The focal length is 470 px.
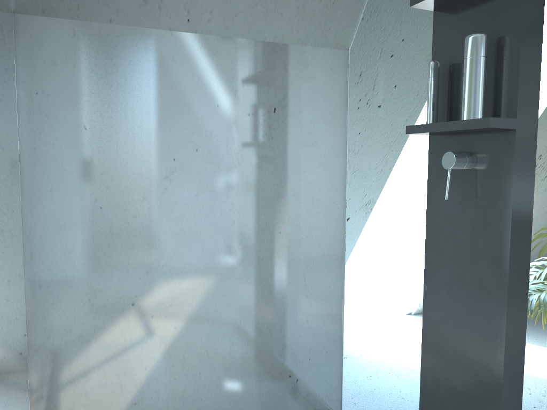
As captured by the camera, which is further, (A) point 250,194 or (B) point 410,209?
(A) point 250,194

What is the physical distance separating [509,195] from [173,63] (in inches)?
38.0

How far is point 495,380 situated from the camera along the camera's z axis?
100 centimetres

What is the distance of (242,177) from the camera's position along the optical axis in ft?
4.91

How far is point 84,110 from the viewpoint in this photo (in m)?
1.30

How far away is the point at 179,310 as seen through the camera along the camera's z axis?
145 centimetres

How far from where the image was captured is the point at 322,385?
168cm

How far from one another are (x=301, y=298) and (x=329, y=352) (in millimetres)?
236

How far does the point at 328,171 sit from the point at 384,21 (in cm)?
50

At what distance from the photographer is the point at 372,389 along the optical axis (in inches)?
60.2

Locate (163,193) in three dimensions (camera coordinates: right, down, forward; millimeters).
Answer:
(-325, -34, 1404)

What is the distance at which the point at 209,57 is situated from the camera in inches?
56.0

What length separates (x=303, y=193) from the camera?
1.58 metres

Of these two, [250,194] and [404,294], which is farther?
[250,194]

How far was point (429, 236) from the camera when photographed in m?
1.17

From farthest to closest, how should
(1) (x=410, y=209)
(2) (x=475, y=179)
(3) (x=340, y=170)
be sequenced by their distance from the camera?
1. (3) (x=340, y=170)
2. (1) (x=410, y=209)
3. (2) (x=475, y=179)

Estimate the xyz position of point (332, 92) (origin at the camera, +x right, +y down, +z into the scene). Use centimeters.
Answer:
(20, -38, 159)

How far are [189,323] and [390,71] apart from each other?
0.97 m

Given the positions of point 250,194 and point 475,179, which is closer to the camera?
point 475,179

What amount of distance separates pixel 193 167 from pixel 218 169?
8cm

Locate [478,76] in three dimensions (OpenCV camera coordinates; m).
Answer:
(0.42, -0.26, 0.97)

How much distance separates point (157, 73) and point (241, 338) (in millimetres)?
865

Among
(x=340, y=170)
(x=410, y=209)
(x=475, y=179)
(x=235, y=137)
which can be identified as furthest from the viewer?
(x=340, y=170)
